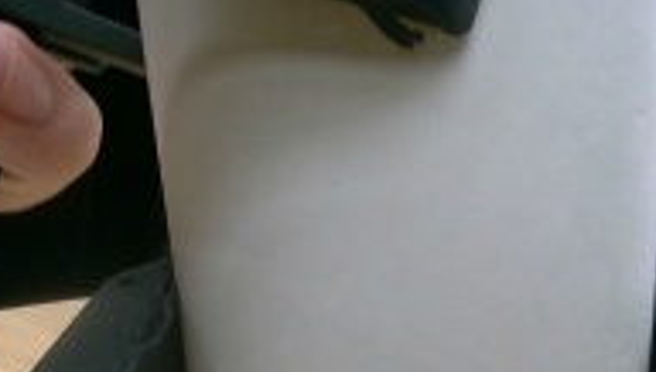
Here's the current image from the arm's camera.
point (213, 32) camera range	2.7 inches
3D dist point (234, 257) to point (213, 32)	0.8 inches
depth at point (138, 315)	3.1 inches
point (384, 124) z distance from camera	2.5 inches
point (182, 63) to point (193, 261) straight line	0.8 inches
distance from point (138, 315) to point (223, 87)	1.1 inches
